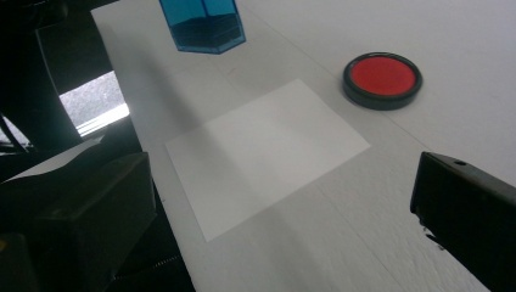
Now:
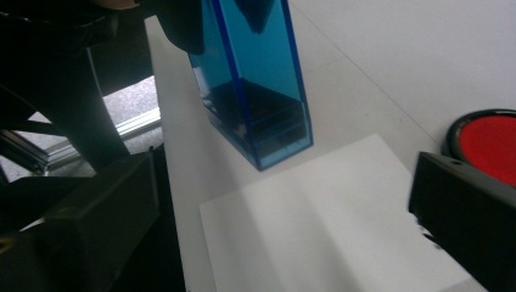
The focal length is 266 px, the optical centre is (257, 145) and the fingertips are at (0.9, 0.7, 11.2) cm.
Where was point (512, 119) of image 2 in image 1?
[383, 58]
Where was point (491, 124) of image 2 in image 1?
[370, 63]
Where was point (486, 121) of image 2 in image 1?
[366, 61]
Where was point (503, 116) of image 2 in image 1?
[377, 57]
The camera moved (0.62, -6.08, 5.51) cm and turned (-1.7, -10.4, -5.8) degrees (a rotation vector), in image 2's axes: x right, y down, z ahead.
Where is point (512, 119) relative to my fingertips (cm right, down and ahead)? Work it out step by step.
Match in image 1: (383, 58)
Lens distortion: small
Without the rotation = (383, 58) rotated by (1.7, 10.4, 5.8) degrees = (460, 56)
Disparity in y = 56 - 119 = -63 px
Pixels from centre = 56 - 145 = -89 px
Depth = (focal length * move down - pixels from centre * move ahead) / disparity = (266 * (-6.08) - (-89) * 5.51) / (-63) = (-1617.28 - (-490.39)) / (-63) = -1126.89 / (-63) = 17.9 cm
Right of the camera ≈ 17.4 cm
Down from the camera ≈ -1.7 cm
From the fingertips = (right, down, depth) - fingertips = (17.4, -1.7, 17.9) - (0.9, 0.7, 11.2) = (16.5, -2.4, 6.7) cm
Would closing now pinch that exact spot? no
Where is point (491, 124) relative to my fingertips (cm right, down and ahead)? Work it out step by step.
Match in image 1: (370, 63)
Lens distortion: small
Without the rotation = (370, 63) rotated by (1.7, 10.4, 5.8) degrees = (443, 61)
Disparity in y = 61 - 124 = -63 px
Pixels from centre = 61 - 145 = -84 px
Depth = (focal length * move down - pixels from centre * move ahead) / disparity = (266 * (-6.08) - (-84) * 5.51) / (-63) = (-1617.28 - (-462.84)) / (-63) = -1154.44 / (-63) = 18.3 cm
Right of the camera ≈ 16.3 cm
Down from the camera ≈ -1.5 cm
From the fingertips = (right, down, depth) - fingertips = (16.3, -1.5, 18.3) - (0.9, 0.7, 11.2) = (15.4, -2.2, 7.1) cm
Would closing now pinch that exact spot? no
